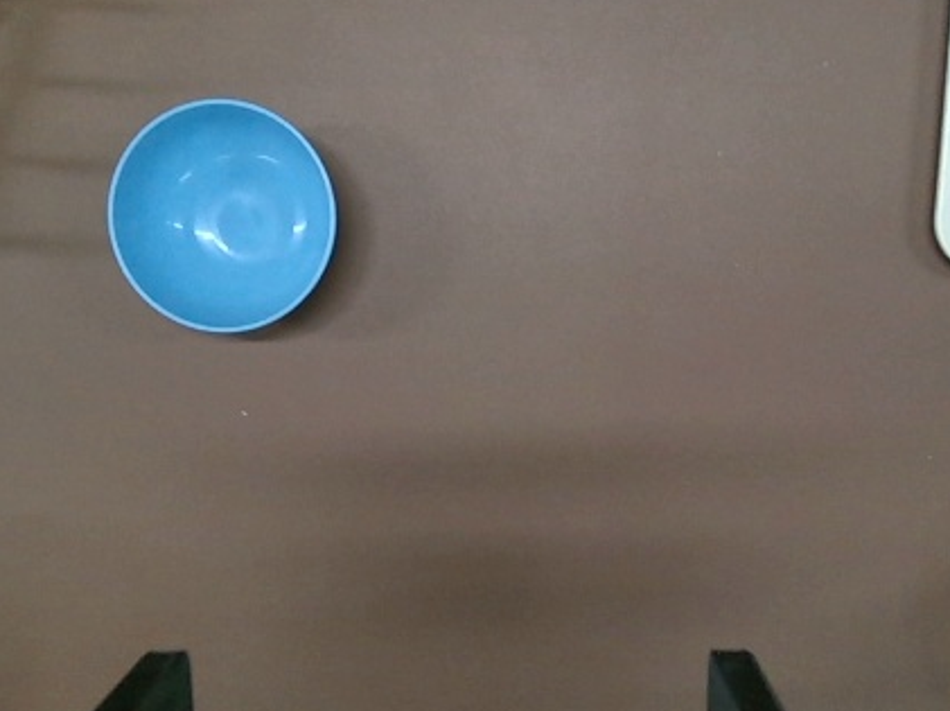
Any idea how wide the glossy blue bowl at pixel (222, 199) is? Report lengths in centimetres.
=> 13.2 cm wide.
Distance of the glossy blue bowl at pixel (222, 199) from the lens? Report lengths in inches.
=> Depth: 21.5 in.
